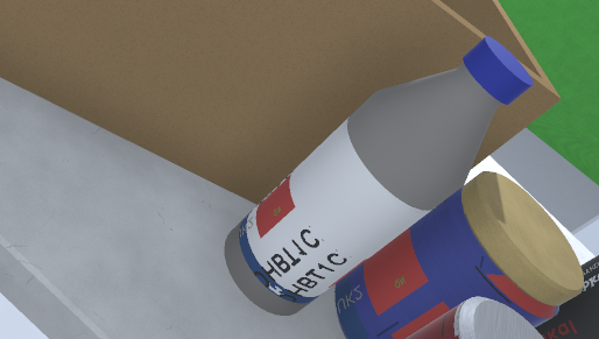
Q1. Of the spot at pixel (365,166) and the spot at pixel (190,129), which one is farther from the camera?
A1. spot at pixel (190,129)

Q2. The spot at pixel (359,283) closer than the bottle at (371,181)? Yes or no?
A2. No

Q3. Tell me the distance from the viewpoint to the jar at (460,265). In cm, please.
A3. 33.2

Q4. Distance of the spot at pixel (549,302) from the lens? In cm, please.
A4. 33.2

Q5. Is the spot at pixel (417,225) nearer to the camera than the spot at pixel (492,85), or the other way round?
A5. spot at pixel (492,85)

Q6. I'd like the distance from the camera to the spot at pixel (201,297). In cm, please.
A6. 32.6

